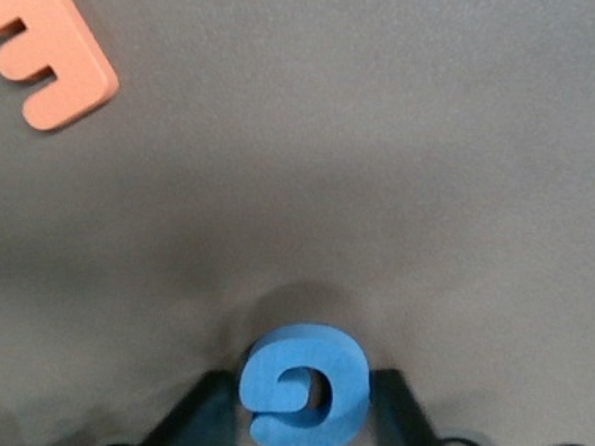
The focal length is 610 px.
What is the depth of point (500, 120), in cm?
13.9
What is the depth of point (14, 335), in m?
0.15
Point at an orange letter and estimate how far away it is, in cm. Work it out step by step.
Pixel: (54, 41)
Edges: (0, 72), (83, 22)
Size in the image = sqrt((83 - 0)^2 + (72 - 22)^2) = 97 px
Actual size: about 2.1 cm
Depth = focal length * actual size / size in the image = 610 * 2.1 / 97 = 13.2 cm
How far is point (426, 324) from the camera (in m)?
0.15
